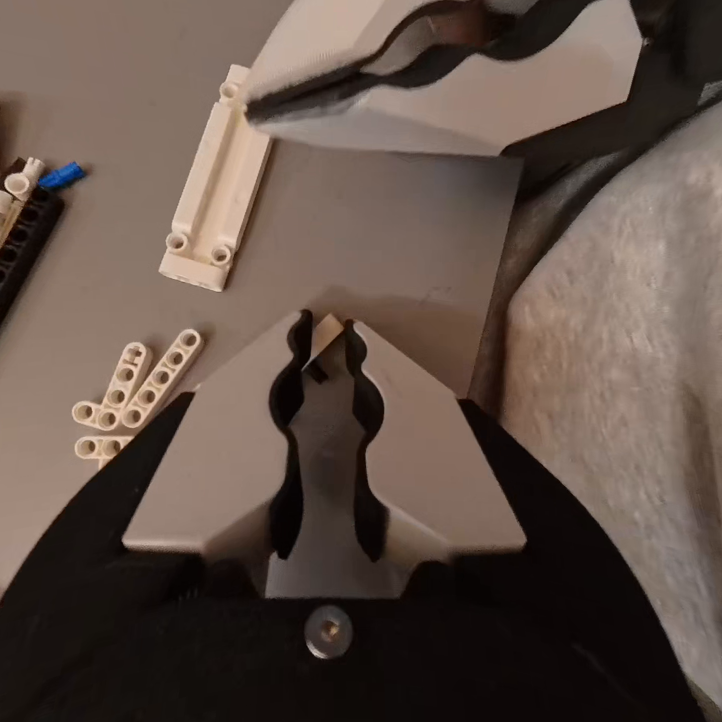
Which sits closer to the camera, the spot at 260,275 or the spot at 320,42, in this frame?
the spot at 320,42
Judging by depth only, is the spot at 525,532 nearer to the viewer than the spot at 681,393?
yes
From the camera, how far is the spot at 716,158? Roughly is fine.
5 inches
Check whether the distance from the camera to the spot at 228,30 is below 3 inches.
no
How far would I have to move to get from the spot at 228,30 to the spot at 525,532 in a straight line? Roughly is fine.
8 inches
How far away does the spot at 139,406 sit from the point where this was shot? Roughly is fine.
5 inches
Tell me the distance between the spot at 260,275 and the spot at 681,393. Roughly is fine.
6 inches
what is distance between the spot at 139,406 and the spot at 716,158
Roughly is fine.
8 inches
